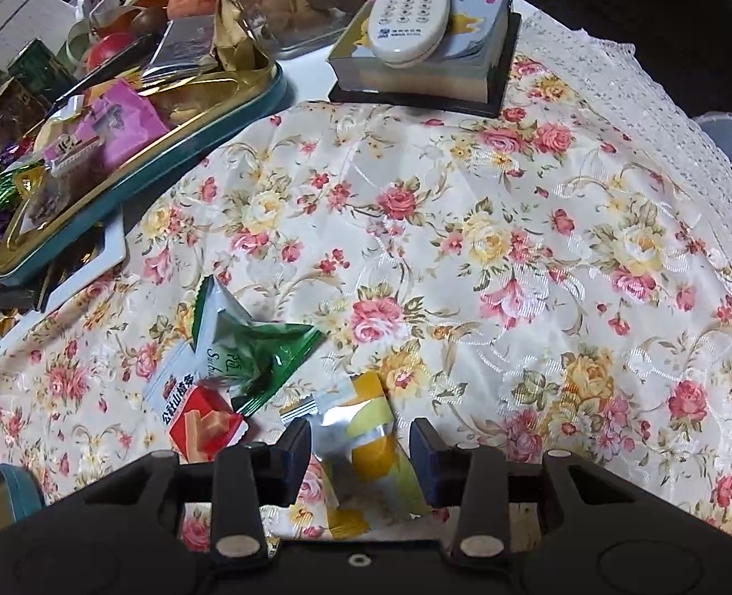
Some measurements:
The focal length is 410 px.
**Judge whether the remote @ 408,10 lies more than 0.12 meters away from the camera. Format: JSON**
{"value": true}

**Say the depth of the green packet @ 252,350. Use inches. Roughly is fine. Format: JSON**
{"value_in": 8}

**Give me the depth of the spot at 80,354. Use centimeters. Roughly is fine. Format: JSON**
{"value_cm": 26}

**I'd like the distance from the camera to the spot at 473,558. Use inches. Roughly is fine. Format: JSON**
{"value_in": 2}

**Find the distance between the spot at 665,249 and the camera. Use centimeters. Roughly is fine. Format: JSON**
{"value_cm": 18}

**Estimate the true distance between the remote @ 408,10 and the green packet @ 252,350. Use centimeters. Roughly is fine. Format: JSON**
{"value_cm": 23}

